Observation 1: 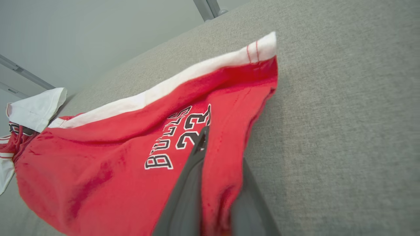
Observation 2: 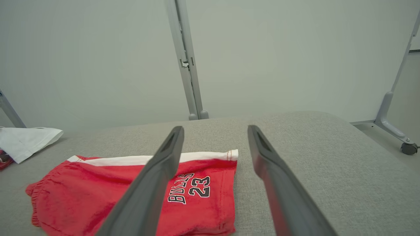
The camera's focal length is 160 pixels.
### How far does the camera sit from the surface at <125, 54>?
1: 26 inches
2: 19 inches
1: 26 inches

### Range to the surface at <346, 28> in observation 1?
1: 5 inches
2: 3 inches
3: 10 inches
1: 5 inches

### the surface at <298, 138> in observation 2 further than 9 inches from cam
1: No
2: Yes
2: Yes

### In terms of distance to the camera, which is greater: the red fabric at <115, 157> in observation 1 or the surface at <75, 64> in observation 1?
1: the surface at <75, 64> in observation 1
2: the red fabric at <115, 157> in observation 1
1: the surface at <75, 64> in observation 1

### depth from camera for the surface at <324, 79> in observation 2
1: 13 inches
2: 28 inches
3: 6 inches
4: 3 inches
2: 28 inches

